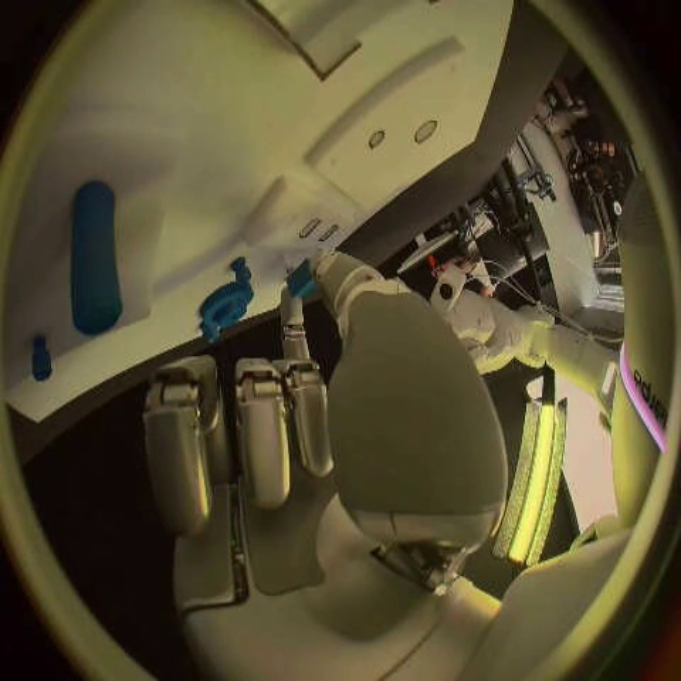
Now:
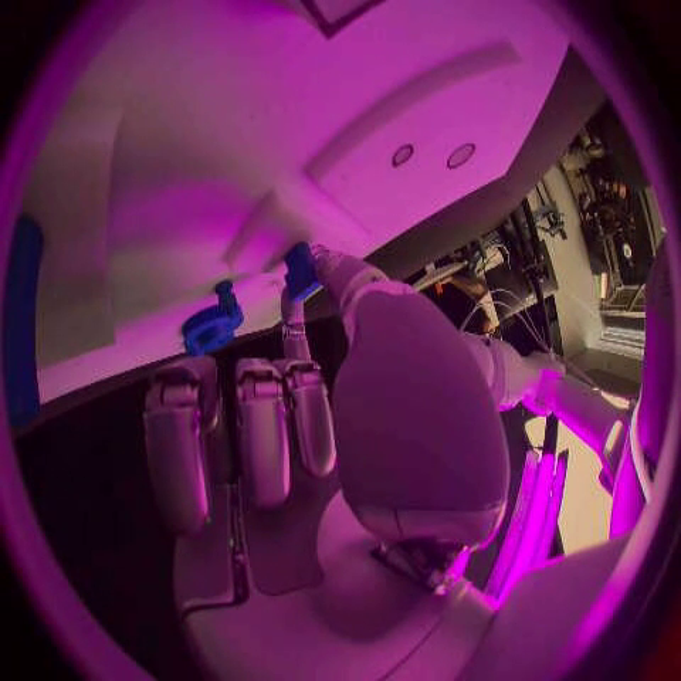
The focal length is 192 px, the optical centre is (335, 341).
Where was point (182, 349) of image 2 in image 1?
[198, 332]
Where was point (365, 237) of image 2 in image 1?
[354, 210]
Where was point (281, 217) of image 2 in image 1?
[287, 197]
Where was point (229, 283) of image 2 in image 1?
[243, 259]
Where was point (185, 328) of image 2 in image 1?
[202, 308]
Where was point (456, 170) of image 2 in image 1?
[424, 144]
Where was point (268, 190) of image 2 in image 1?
[277, 177]
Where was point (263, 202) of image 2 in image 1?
[273, 186]
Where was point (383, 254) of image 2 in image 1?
[372, 226]
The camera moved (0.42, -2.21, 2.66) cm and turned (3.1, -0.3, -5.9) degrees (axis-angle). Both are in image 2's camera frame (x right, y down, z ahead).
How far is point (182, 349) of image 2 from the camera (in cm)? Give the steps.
In image 1: (198, 332)
Lens distortion: too large to triangulate
Estimated depth ≈ 18.5 cm
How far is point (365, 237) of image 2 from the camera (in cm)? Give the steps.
In image 1: (354, 210)
Lens distortion: too large to triangulate
Estimated depth ≈ 16.5 cm
